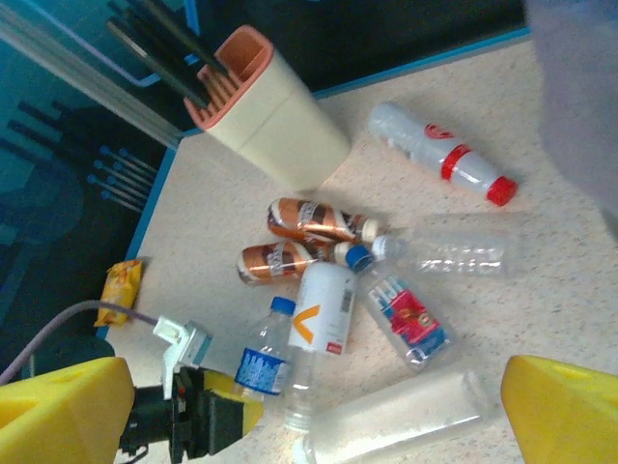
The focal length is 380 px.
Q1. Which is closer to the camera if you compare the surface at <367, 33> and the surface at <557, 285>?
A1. surface at <557, 285>

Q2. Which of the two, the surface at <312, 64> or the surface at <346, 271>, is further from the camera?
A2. surface at <312, 64>

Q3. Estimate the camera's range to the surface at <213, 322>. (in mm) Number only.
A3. 609

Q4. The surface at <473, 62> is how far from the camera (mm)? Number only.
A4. 513

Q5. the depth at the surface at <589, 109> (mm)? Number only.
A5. 151

